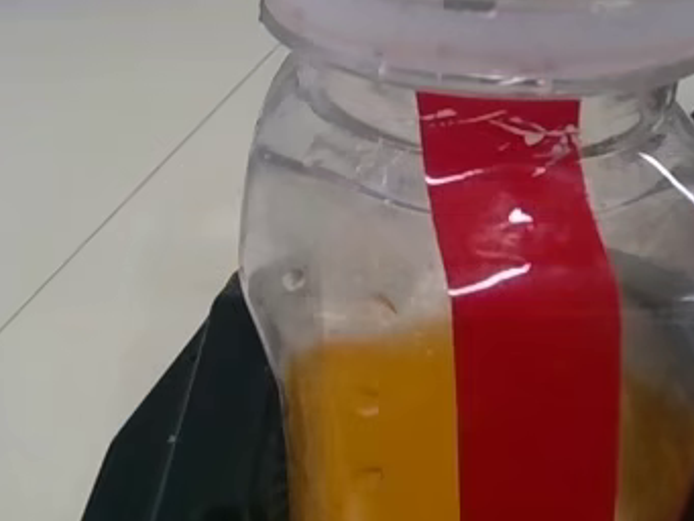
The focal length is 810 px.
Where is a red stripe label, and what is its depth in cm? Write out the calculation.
Location: (530, 279)
Edge pixels: (456, 393), (618, 382)
Span in pixels = sqrt((618 - 456)^2 + (393 - 382)^2) = 162 px
Real span: about 1.2 cm
Distance = focal length * real span / span in pixels = 810 * 1.2 / 162 = 6.0 cm
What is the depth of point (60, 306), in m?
0.307
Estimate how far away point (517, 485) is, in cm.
6.0
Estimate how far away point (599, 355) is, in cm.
5.8
